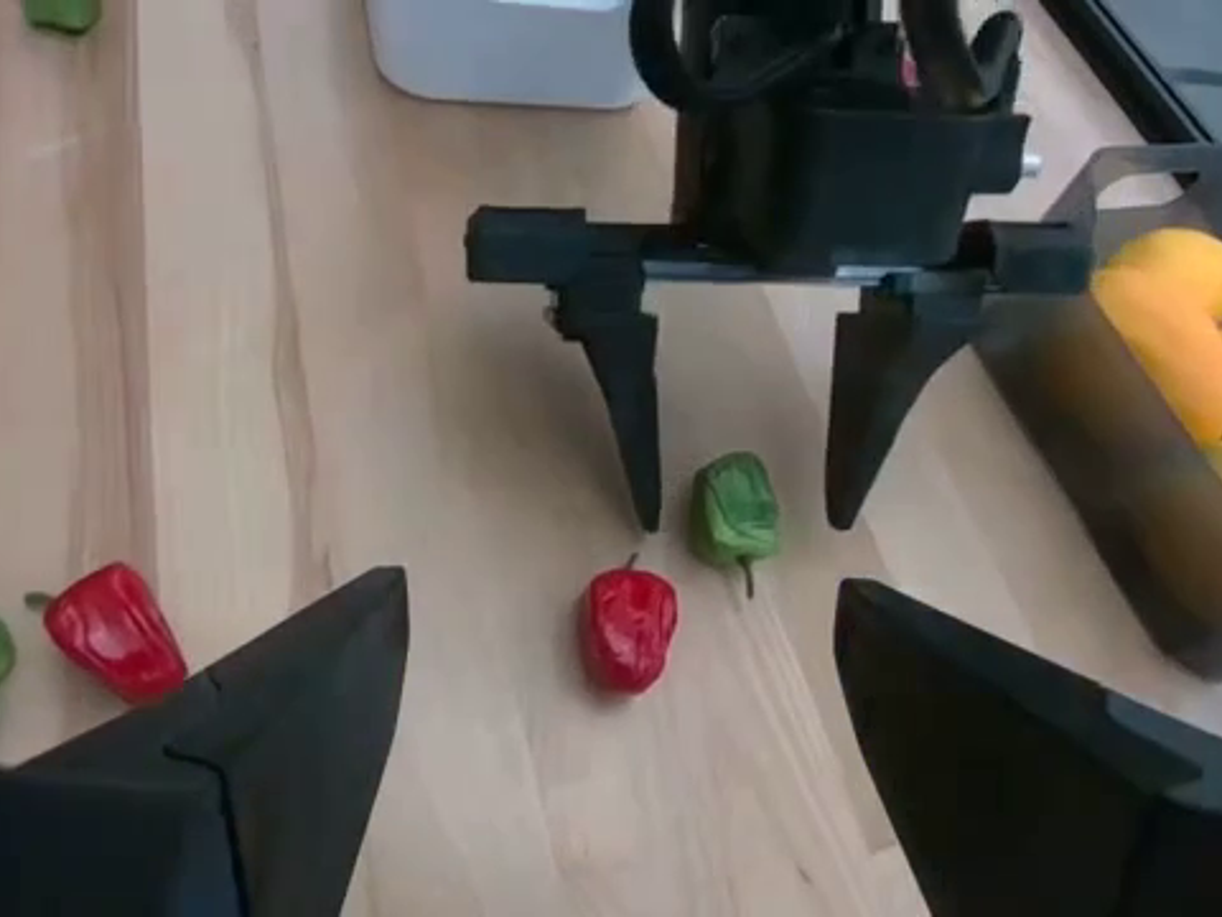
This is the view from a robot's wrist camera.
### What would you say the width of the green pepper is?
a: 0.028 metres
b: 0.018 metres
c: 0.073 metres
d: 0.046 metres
a

